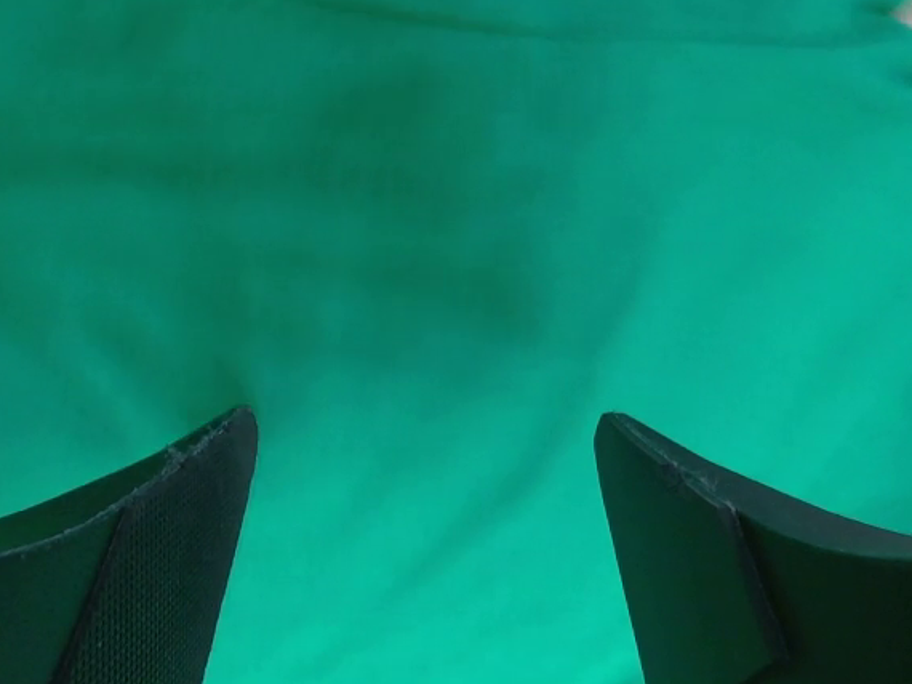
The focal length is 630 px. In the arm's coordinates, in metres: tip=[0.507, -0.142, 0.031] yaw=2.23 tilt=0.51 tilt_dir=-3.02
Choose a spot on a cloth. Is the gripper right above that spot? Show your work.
Cloth: pixel (437, 212)
Going straight down, the gripper lands at: (414, 393)
Offset right in the image ≈ 0.005 m
Offset up in the image ≈ 0.048 m
Image right, in the arm's axes = (cos(yaw), sin(yaw)) = (cos(2.23), sin(2.23)) = (-0.612, 0.790)
Image up, in the arm's axes = (-sin(yaw), cos(yaw)) = (-0.790, -0.612)
Move = offset right × image right + offset up × image up = 0.005 × (-0.612, 0.790) + 0.048 × (-0.790, -0.612) = (-0.041, -0.025) m
New position = tip + move = (0.507, -0.142) + (-0.041, -0.025) = (0.466, -0.167) m
Length of the move = √((-0.041)² + (-0.025)²) = 0.048 m
Lined up (within 0.02 m)? 0.048 ≥ 0.02, so no
